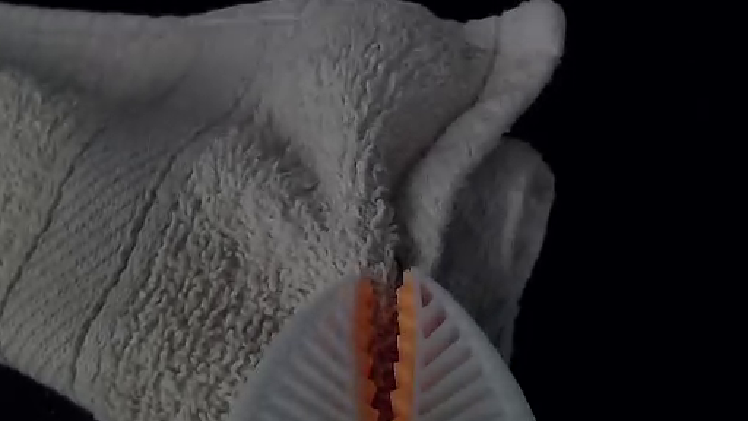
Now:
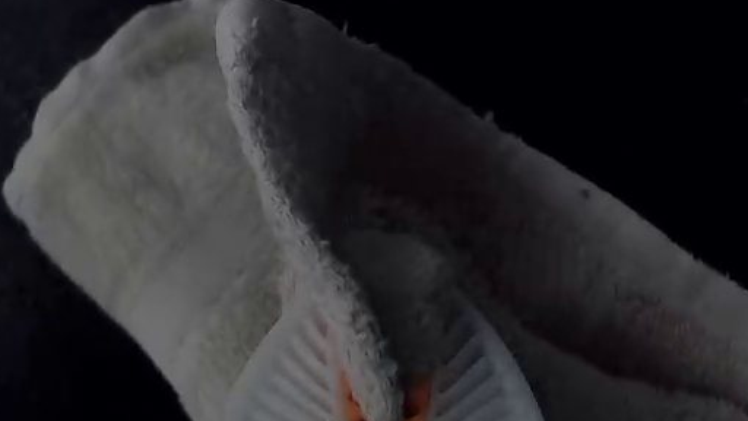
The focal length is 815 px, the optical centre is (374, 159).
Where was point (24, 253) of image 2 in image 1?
out of view
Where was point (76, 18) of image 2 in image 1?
out of view
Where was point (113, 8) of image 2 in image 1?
out of view
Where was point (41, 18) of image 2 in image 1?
out of view
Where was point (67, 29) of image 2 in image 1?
out of view
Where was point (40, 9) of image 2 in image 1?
out of view
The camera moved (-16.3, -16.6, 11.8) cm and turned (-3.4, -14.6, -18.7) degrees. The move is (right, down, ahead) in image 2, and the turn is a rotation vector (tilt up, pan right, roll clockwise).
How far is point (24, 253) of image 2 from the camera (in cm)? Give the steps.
Match in image 1: out of view, so can't triangulate
Depth ~ 28.2 cm
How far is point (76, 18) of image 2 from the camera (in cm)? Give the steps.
Match in image 1: out of view, so can't triangulate
Depth ~ 31.2 cm
